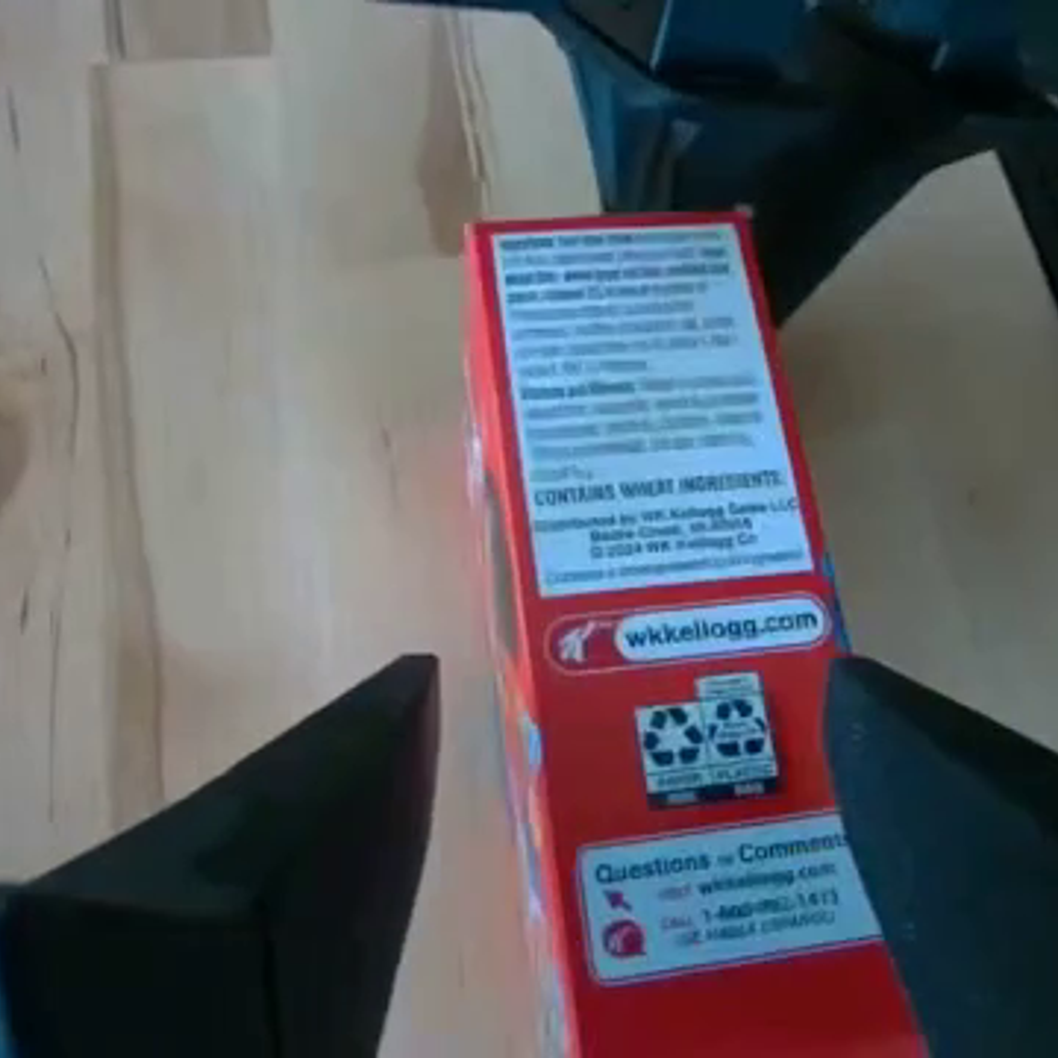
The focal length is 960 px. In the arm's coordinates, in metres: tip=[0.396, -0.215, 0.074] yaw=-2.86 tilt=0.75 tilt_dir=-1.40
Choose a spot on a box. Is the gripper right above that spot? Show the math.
Box: pixel (659, 606)
Spot straight below the gripper: (638, 714)
Gap right in the picture ≈ 0.003 m
Gap up in the picture ≈ 0.014 m
Picture right, in the arm's axes = (cos(yaw), sin(yaw)) = (cos(-2.86), sin(-2.86)) = (-0.961, -0.278)
Picture up, in the arm's axes = (-sin(yaw), cos(yaw)) = (0.278, -0.961)
Move = gap right × picture right + gap up × picture up = 0.003 × (-0.961, -0.278) + 0.014 × (0.278, -0.961) = (0.001, -0.014) m
New position = tip + move = (0.396, -0.215) + (0.001, -0.014) = (0.397, -0.229) m
Distance to move = √(0.001² + (-0.014)²) = 0.014 m
Lined up (within 0.02 m)? 0.014 < 0.02, so yes
